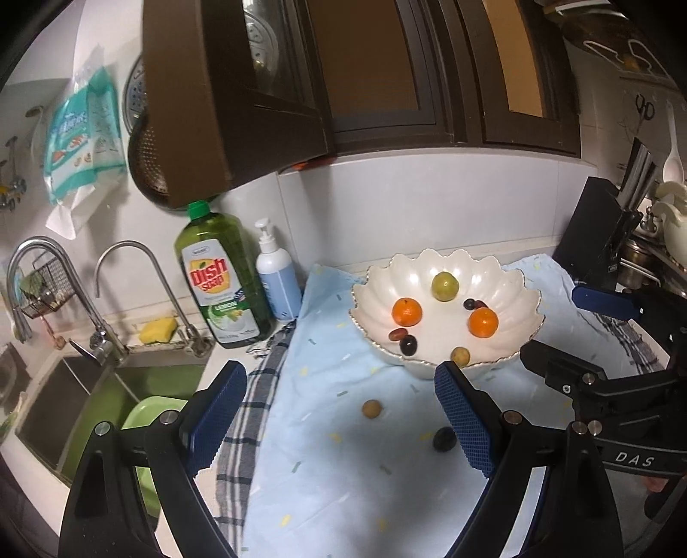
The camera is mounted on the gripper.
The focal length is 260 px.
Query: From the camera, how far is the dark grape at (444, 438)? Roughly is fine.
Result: around 9 in
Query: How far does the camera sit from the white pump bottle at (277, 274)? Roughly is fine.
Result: around 16 in
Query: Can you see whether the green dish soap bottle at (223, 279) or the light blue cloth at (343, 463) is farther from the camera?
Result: the green dish soap bottle
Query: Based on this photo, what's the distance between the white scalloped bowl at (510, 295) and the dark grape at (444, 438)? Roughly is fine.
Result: around 10 in
